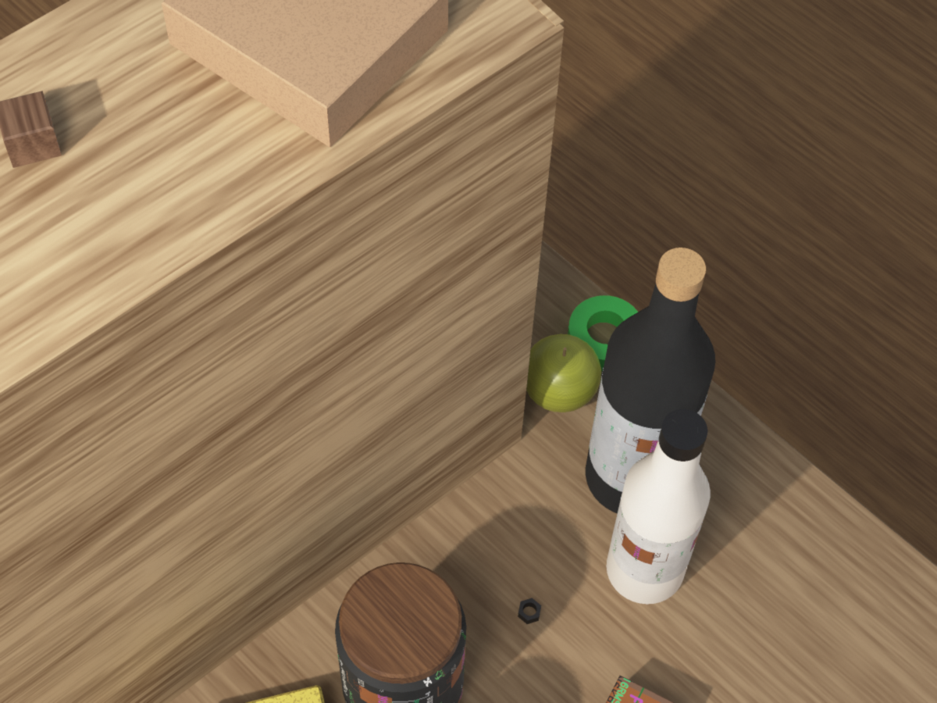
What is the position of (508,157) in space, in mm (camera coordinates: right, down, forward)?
(23, -113, 998)

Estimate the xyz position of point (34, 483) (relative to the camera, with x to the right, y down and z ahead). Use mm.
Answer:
(-227, 69, 896)

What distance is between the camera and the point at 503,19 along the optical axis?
0.934 m

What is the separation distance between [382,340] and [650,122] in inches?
62.13

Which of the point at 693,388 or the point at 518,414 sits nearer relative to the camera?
the point at 693,388

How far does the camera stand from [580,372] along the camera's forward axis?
133.4 centimetres

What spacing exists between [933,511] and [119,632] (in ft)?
4.679

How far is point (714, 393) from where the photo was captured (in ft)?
4.556

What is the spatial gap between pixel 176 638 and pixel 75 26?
449 mm

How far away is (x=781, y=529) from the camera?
1330 mm

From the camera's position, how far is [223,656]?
1259 millimetres

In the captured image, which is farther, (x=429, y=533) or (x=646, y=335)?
(x=429, y=533)

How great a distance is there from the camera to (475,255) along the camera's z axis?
1.062 metres

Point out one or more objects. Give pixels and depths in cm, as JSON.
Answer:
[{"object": "bottle", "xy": [650, 375], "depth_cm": 115.8}]

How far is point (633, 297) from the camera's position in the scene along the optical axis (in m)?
2.412

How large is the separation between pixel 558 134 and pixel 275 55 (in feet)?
5.579

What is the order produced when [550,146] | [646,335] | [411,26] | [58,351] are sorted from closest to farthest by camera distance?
[58,351] → [411,26] → [550,146] → [646,335]

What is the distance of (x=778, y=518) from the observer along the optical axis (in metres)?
1.335
